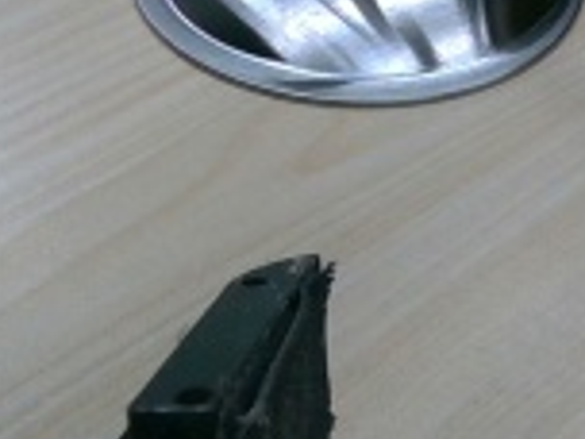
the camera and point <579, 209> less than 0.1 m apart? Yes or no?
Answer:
No
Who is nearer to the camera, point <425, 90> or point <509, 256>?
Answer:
point <509, 256>
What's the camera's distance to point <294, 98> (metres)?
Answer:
0.237
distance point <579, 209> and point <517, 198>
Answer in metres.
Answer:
0.016
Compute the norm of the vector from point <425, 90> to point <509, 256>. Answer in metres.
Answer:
0.061
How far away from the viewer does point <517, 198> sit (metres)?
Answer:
0.208
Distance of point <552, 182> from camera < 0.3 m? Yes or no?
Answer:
Yes
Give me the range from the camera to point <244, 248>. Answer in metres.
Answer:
0.204
